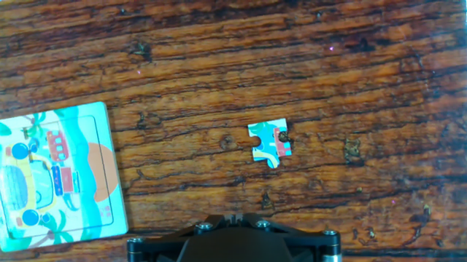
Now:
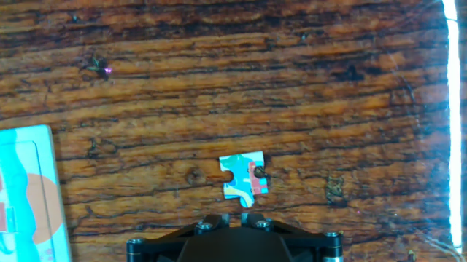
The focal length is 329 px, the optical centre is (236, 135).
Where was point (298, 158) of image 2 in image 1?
[317, 123]
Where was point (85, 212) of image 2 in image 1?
[136, 175]
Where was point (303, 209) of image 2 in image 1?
[324, 169]
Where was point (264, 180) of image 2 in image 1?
[288, 143]
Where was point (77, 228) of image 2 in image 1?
[130, 189]
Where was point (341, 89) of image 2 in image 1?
[355, 60]
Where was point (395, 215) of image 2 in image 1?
[409, 173]
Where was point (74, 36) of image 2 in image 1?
[122, 26]
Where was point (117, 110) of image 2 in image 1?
[160, 88]
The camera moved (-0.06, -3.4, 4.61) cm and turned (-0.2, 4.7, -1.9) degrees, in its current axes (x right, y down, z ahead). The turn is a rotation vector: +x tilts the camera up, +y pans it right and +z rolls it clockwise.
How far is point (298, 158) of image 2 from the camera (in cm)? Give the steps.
Match in image 1: (317, 123)
Lens distortion: small
Corrected for the turn = (317, 123) rotated by (0.2, -4.7, 1.9) degrees = (289, 124)
Parallax in y = 124 - 158 = -34 px
Pixels from centre = 124 - 135 = -11 px
Depth = (focal length * move down - pixels from centre * move ahead) / parallax = (329 * (-3.4) - (-11) * 4.61) / (-34) = (-1118.6 - (-50.71)) / (-34) = -1067.89 / (-34) = 31.4 cm
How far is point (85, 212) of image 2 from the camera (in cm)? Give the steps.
Match in image 1: (136, 175)
Lens distortion: small
Corrected for the turn = (136, 175) rotated by (0.2, -4.7, 1.9) degrees = (104, 171)
Parallax in y = 171 - 212 = -41 px
Pixels from centre = 171 - 135 = 36 px
Depth = (focal length * move down - pixels from centre * move ahead) / parallax = (329 * (-3.4) - 36 * 4.61) / (-41) = (-1118.6 - 165.96) / (-41) = -1284.56 / (-41) = 31.3 cm
